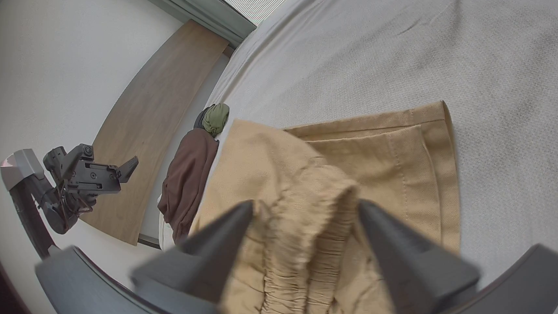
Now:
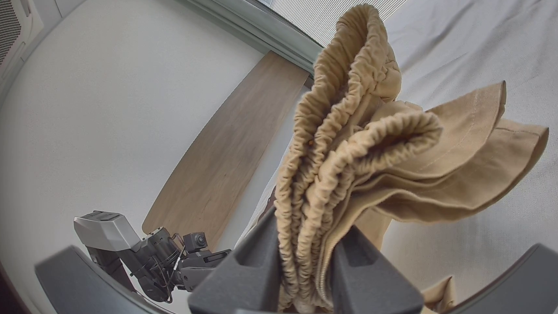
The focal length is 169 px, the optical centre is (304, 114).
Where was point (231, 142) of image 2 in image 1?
[148, 109]
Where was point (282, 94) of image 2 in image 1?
[200, 61]
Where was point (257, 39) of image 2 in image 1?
[178, 8]
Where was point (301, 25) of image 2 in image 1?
out of view
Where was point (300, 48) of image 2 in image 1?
[220, 16]
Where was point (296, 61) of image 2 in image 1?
[216, 30]
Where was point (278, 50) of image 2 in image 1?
[199, 18]
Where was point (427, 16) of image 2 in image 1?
out of view
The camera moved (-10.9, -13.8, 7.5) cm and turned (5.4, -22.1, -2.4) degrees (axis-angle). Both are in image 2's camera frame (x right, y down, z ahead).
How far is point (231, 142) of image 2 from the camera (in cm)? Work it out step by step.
Match in image 1: (148, 109)
Lens distortion: too large to triangulate
Depth ≈ 94.3 cm
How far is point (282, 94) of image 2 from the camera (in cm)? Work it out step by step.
Match in image 1: (200, 61)
Lens distortion: too large to triangulate
Depth ≈ 122.9 cm
